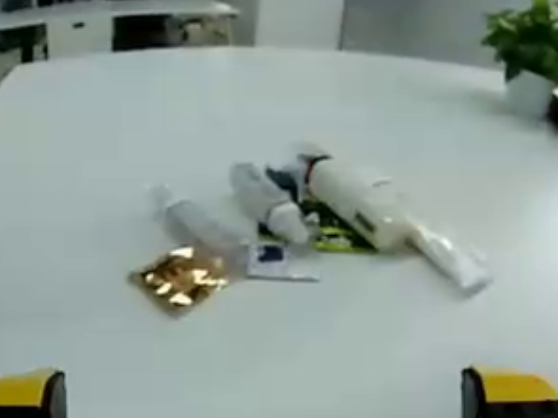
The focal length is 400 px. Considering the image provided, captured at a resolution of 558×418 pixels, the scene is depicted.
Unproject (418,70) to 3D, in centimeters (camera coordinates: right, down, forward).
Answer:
(47.2, -45.7, 122.7)

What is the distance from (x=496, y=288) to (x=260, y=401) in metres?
0.256

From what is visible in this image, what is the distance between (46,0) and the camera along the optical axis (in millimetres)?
2690

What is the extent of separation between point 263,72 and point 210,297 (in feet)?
2.391

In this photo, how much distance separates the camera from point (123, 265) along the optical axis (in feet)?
1.062

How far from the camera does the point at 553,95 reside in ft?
3.056

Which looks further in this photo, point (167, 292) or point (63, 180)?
point (63, 180)

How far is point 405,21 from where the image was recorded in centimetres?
296.3

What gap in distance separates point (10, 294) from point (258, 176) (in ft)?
0.863

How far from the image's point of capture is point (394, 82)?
100.4 centimetres

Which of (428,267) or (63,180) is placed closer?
(428,267)

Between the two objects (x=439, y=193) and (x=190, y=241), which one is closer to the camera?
(x=190, y=241)

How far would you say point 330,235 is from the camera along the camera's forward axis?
0.390 m

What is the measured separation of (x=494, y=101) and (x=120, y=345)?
3.810 feet

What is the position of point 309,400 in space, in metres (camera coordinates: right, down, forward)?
(0.021, 0.124, 0.240)

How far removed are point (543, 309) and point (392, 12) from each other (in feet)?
10.874

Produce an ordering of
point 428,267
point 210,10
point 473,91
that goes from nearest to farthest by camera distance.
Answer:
point 428,267 < point 473,91 < point 210,10

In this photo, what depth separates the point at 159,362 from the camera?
0.250 m

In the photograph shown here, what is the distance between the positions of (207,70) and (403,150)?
0.523m

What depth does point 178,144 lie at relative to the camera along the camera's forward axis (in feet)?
1.752

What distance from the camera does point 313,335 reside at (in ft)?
0.945

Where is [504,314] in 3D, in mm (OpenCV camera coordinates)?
(208, 97, 318)

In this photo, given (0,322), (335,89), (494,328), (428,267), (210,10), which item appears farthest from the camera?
(210,10)
